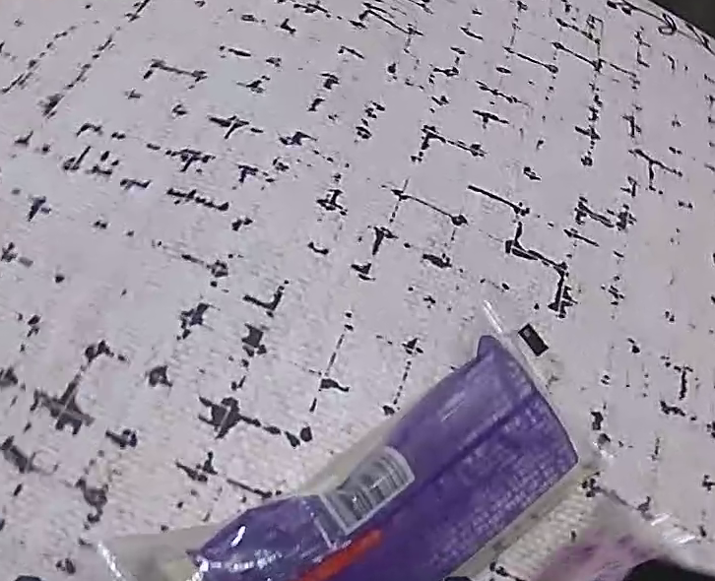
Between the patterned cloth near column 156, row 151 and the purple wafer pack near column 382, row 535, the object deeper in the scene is the patterned cloth.
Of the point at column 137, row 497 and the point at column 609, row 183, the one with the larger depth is the point at column 609, row 183.
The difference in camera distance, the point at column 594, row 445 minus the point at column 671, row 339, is -3 cm.
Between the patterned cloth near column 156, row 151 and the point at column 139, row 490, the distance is 12 cm.
